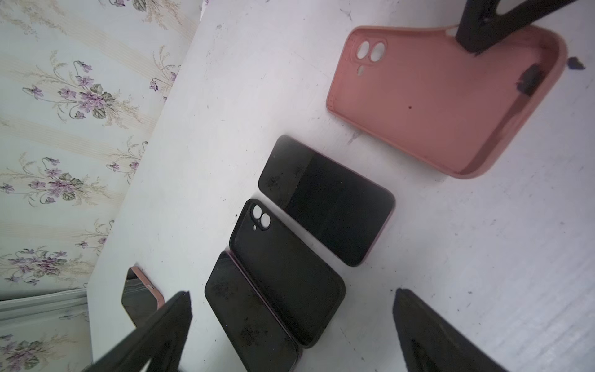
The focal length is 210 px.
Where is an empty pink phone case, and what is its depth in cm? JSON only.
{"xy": [434, 96], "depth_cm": 15.6}
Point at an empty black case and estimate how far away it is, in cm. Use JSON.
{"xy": [287, 273], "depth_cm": 22.3}
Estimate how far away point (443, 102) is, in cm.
15.1
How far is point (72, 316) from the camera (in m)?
0.57
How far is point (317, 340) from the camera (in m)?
0.19
